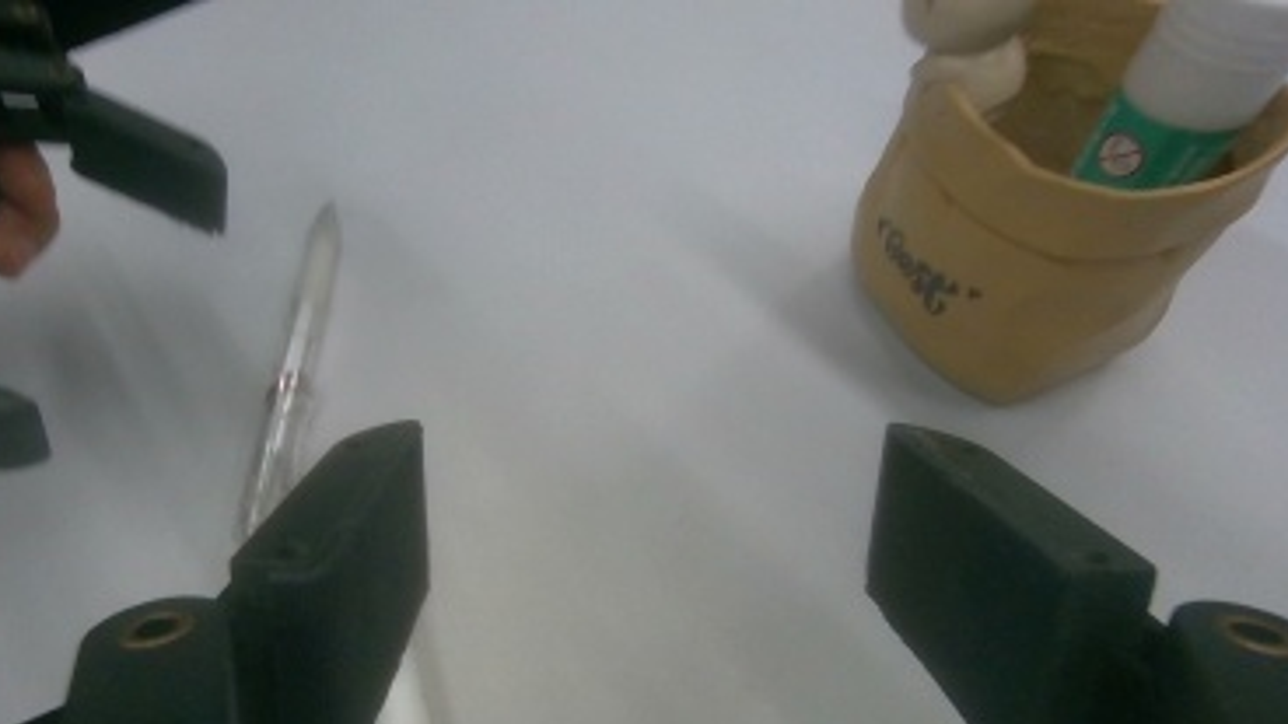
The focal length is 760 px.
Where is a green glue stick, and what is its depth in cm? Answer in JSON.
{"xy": [1223, 50], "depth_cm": 14.0}
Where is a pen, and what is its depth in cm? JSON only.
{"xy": [274, 470], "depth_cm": 22.2}
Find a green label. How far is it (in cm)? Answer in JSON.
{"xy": [1146, 155], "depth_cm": 16.0}
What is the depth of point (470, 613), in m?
0.199
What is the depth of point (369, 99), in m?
0.329
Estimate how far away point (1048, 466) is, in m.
0.204
